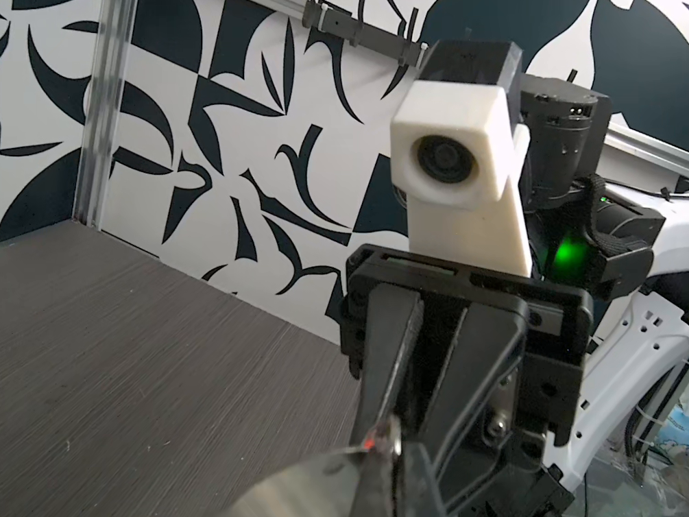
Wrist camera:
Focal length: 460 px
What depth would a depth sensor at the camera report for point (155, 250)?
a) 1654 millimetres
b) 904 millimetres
b)

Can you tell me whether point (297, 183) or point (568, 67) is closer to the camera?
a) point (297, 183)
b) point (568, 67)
b)

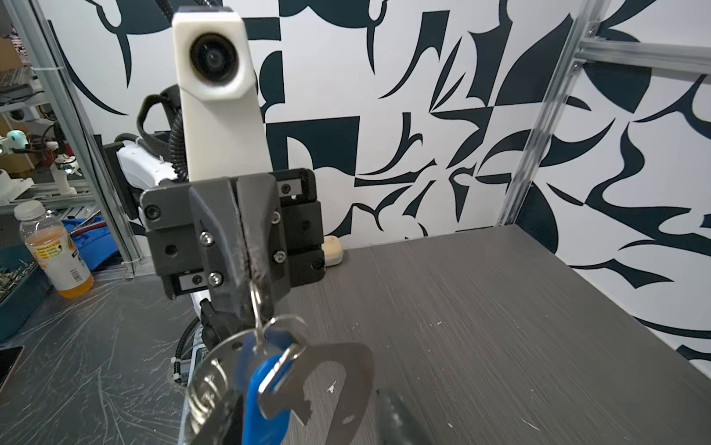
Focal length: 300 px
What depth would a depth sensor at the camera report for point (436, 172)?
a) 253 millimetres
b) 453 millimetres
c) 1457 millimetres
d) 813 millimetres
d)

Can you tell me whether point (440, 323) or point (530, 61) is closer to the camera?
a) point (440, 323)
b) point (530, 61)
a)

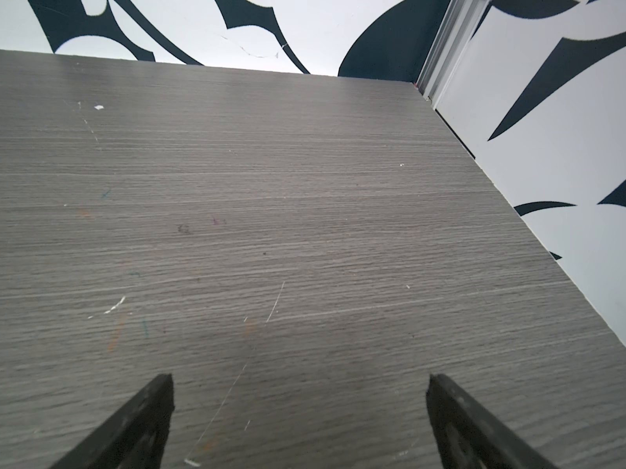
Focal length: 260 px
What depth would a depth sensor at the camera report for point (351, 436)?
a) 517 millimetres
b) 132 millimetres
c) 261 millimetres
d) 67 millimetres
b)

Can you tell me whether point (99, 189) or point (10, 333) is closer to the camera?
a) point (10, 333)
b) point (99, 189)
a)

